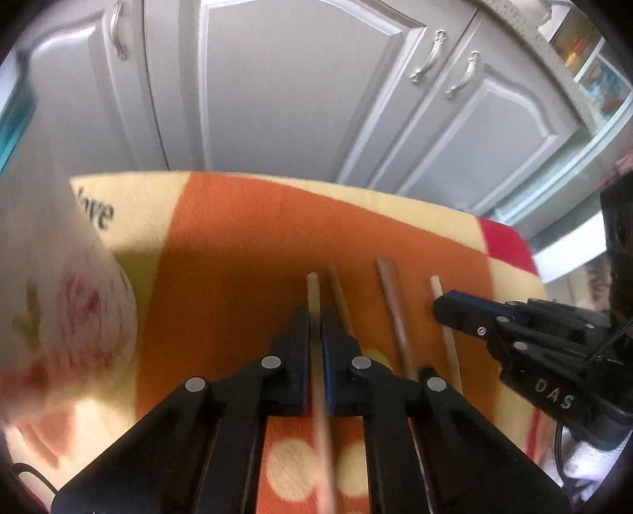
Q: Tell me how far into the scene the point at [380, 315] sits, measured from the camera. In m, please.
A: 0.142 m.
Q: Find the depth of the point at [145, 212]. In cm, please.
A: 13.1 cm.
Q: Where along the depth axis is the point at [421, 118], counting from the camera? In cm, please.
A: 34.9 cm.
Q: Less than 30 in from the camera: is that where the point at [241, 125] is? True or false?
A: True.
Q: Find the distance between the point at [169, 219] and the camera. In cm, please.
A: 13.4 cm.
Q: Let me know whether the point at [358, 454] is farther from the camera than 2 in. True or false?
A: True.
